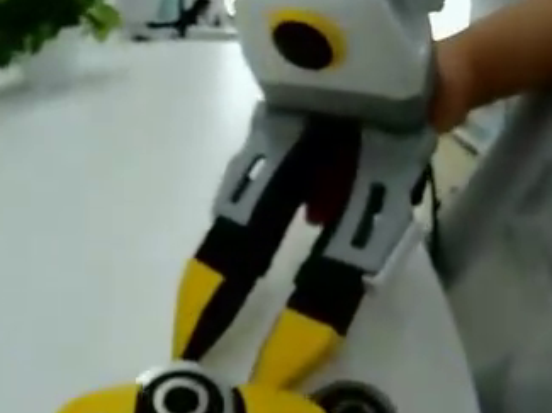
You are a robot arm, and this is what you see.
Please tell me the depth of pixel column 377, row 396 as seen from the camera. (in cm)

12.9cm

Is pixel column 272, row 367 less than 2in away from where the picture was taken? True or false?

False

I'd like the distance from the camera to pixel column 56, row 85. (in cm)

61.8cm

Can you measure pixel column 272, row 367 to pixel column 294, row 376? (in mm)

9mm

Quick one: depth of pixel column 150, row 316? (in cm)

17.0cm

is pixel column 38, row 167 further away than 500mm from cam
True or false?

False

